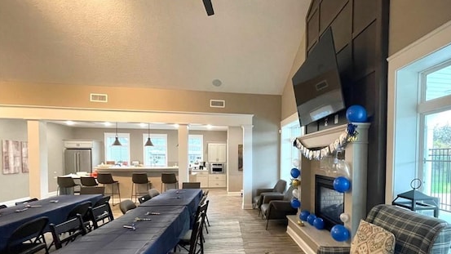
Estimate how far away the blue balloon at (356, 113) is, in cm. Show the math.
Edges: (345, 113), (367, 113)
Physical size ≈ 24.2 cm
Size in the image = 367 - 345 = 22 px
Focal length ≈ 240 px
Distance from the camera = focal length × physical size / size in the image = 240 × 24.2 / 22 = 264.0 cm
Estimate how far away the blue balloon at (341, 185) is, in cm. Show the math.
Edges: (332, 184), (350, 184)
Physical size ≈ 21.3 cm
Size in the image = 350 - 332 = 18 px
Distance from the camera = focal length × physical size / size in the image = 240 × 21.3 / 18 = 284.0 cm
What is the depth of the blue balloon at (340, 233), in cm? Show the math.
Edges: (330, 233), (349, 233)
Physical size ≈ 23.4 cm
Size in the image = 349 - 330 = 19 px
Distance from the camera = focal length × physical size / size in the image = 240 × 23.4 / 19 = 295.6 cm
